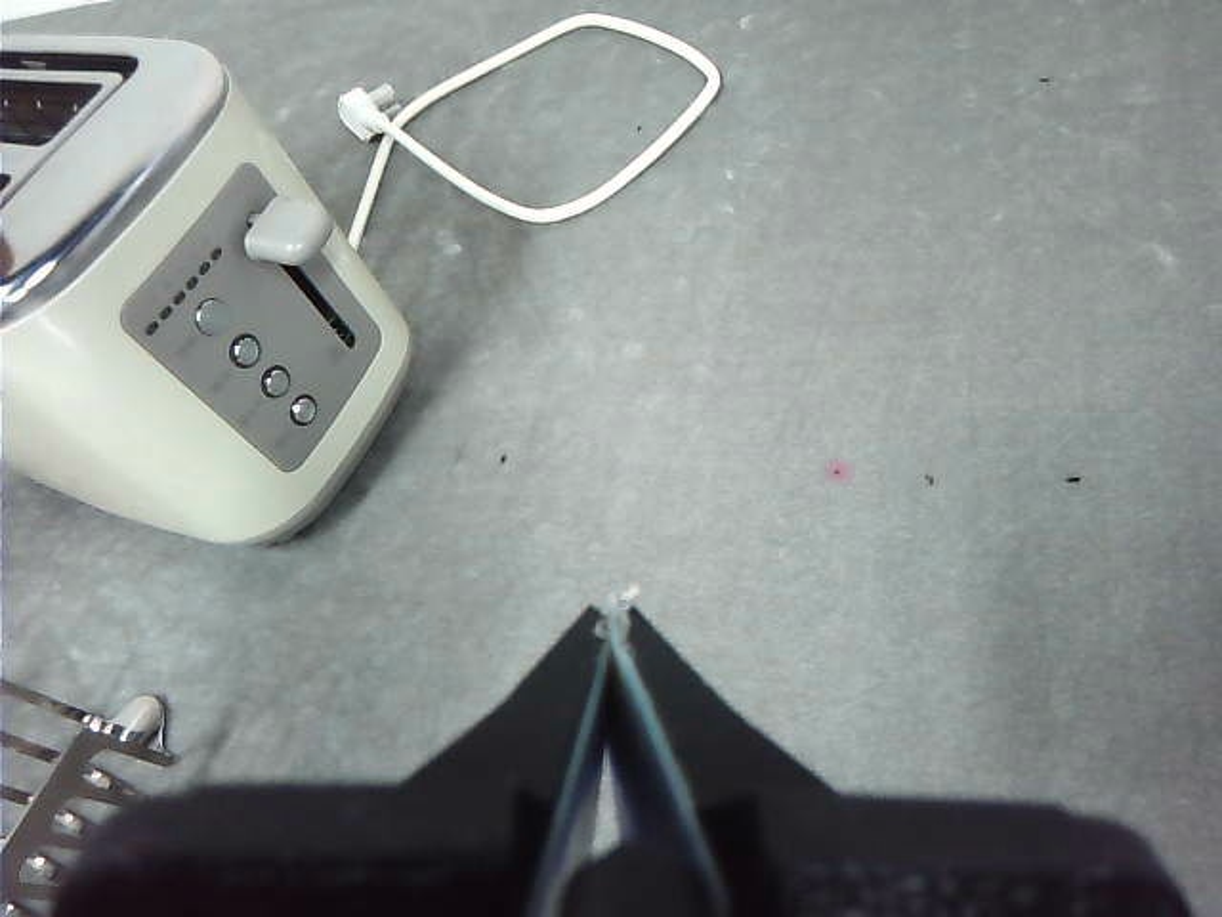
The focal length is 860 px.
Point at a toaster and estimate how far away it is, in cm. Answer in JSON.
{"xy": [205, 352], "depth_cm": 33.2}
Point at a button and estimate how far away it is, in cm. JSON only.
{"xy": [277, 377], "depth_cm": 36.3}
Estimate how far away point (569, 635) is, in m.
0.116
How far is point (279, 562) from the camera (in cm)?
42.0
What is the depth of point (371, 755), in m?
0.355
